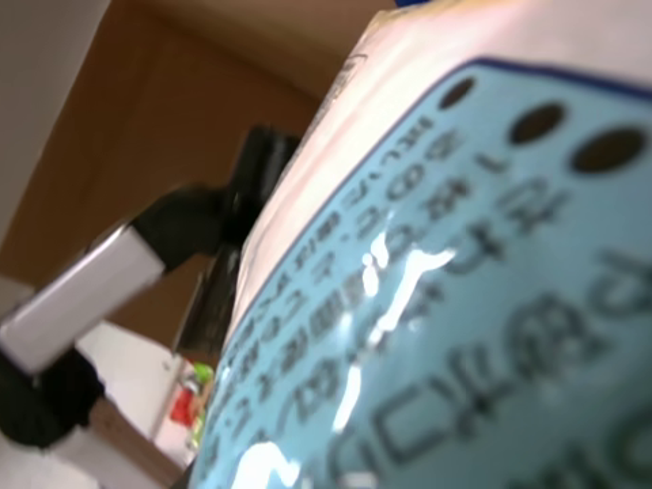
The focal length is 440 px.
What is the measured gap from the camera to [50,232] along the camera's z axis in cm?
93.9

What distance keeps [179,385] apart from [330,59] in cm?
219.8

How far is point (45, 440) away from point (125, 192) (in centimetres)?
68.3

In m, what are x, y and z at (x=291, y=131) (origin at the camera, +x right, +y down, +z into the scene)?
(-0.084, -0.268, 1.039)

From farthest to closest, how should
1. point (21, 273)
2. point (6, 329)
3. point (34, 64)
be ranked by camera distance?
point (34, 64)
point (21, 273)
point (6, 329)

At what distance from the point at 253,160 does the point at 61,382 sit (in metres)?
0.29

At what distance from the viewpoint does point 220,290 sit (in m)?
0.69

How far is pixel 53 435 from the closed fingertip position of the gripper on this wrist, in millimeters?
414

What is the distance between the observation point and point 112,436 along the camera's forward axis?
432mm

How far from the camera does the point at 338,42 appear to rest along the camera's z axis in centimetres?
92.5

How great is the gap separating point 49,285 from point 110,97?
2.363 feet

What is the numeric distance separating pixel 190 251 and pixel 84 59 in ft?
2.68

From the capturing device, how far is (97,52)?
939 millimetres

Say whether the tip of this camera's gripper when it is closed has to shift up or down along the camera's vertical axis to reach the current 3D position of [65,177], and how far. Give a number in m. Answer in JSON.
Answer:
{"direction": "up", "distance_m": 0.186}

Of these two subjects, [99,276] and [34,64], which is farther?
[34,64]

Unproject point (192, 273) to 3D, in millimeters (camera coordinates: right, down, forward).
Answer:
(-314, 69, 1009)

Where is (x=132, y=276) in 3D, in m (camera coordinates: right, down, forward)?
(-0.172, 0.028, 0.377)

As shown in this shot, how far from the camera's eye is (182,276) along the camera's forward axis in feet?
3.32

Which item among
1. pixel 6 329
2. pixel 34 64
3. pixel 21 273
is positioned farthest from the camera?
pixel 34 64

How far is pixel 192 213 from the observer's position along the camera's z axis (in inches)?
14.52

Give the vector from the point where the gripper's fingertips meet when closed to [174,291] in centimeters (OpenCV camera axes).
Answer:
(-34.7, 7.5, 91.2)

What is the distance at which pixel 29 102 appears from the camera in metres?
2.12

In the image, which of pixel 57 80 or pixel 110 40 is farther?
pixel 57 80

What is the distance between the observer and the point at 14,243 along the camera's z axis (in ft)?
3.02

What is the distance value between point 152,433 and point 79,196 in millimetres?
2193

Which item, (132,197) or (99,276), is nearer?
(99,276)
